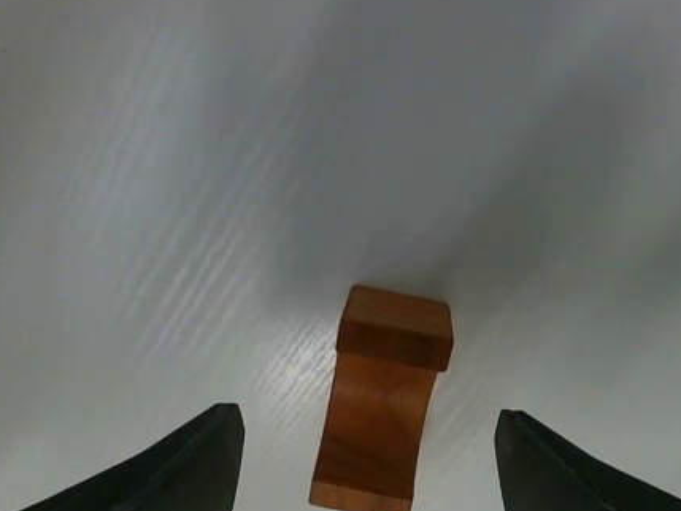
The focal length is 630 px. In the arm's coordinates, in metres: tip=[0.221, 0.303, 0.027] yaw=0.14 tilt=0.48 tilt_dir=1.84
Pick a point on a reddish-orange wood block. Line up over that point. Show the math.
Reddish-orange wood block: at (396, 338)
Going straight down, the gripper lands at: (370, 368)
Error right in the picture ~ 0.007 m
Error up in the picture ~ 0.016 m
Picture right, in the arm's axes = (cos(yaw), sin(yaw)) = (cos(0.14), sin(0.14)) = (0.990, 0.140)
Picture up, in the arm's axes = (-sin(yaw), cos(yaw)) = (-0.140, 0.990)
Move = error right * picture right + error up * picture up = 0.007 * (0.990, 0.140) + 0.016 * (-0.140, 0.990) = (0.005, 0.017) m
Target = tip + move = (0.221, 0.303) + (0.005, 0.017) = (0.226, 0.320) m
Distance to move = sqrt(0.005**2 + 0.017**2) = 0.018 m
Lined up to begin with (within 0.02 m)? 0.018 < 0.02, so yes
